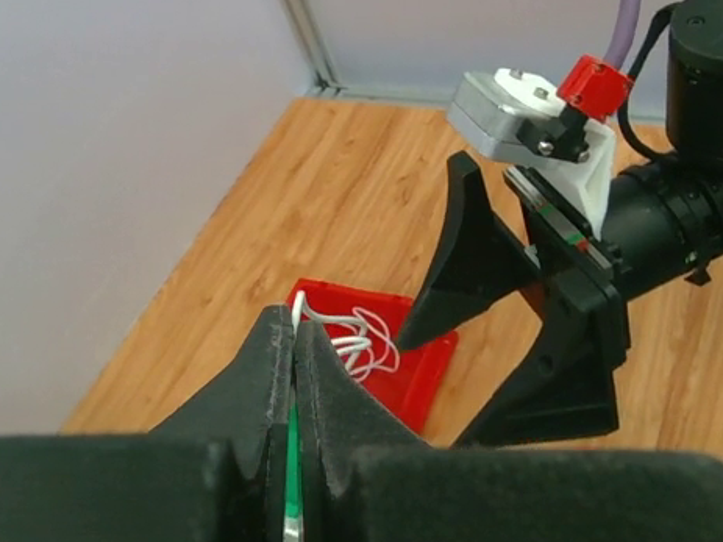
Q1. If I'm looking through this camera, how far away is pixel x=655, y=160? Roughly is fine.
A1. It's 33 centimetres away.

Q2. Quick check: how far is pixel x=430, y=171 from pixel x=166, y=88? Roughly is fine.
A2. My estimate is 37 centimetres.

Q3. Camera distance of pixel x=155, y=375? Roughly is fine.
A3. Close to 84 centimetres.

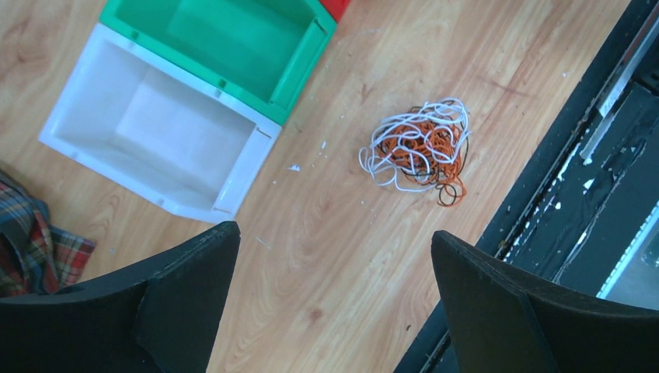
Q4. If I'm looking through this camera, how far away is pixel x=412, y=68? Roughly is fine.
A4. It's 38 centimetres away.

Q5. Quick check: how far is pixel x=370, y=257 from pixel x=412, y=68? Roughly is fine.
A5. My estimate is 22 centimetres.

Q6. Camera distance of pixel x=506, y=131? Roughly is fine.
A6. Close to 39 centimetres.

